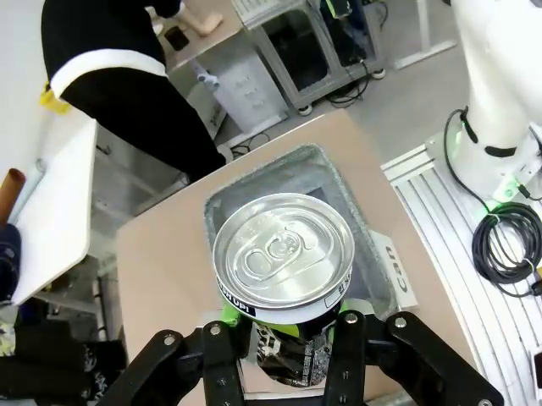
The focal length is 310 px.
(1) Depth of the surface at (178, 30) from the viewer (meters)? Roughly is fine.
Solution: 1.30 meters
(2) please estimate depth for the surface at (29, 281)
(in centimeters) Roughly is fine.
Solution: 83 centimeters
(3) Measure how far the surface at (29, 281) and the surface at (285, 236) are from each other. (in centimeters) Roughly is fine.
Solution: 115 centimeters
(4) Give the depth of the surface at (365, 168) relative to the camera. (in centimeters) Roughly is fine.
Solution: 52 centimeters
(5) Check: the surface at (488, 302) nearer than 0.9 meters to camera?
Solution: yes
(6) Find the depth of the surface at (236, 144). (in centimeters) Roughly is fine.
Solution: 186 centimeters
